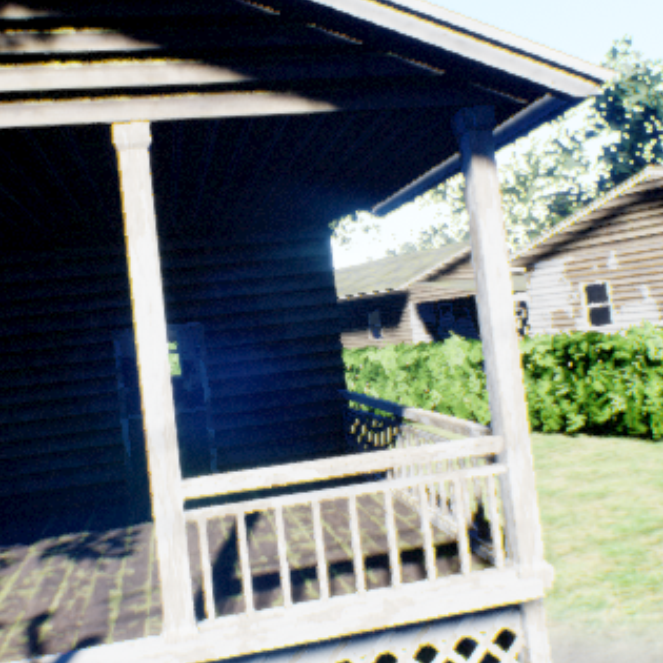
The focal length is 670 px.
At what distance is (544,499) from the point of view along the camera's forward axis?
10768 millimetres

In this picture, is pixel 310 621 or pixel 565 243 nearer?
pixel 310 621

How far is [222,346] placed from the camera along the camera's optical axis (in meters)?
9.44

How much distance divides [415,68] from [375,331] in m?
40.7

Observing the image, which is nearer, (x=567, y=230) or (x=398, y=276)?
(x=567, y=230)

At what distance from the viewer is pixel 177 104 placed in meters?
4.44

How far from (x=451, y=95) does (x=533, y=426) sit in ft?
44.7

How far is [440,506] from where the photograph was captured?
21.4 feet

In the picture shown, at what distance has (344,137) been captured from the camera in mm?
5354

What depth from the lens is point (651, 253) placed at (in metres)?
21.6

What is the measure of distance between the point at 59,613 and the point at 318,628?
218 centimetres

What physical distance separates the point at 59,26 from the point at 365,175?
338 centimetres

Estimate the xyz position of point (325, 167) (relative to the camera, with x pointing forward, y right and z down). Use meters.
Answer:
(6.28, -0.08, -1.56)

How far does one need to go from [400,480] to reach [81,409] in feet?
18.6

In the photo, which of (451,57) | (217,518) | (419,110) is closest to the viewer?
(451,57)

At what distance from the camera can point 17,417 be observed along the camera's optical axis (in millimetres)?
8765

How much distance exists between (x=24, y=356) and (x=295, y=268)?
3.93 meters

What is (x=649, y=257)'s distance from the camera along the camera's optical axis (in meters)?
21.7

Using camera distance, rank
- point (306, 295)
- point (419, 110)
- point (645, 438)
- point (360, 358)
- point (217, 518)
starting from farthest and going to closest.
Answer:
point (360, 358) > point (645, 438) > point (306, 295) > point (217, 518) > point (419, 110)

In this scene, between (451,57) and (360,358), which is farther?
(360,358)

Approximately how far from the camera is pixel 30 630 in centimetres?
496

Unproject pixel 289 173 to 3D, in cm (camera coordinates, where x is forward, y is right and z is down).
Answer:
(635, -42, -152)

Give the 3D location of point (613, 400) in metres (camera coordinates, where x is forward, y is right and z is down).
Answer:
(14.54, 5.79, 1.39)
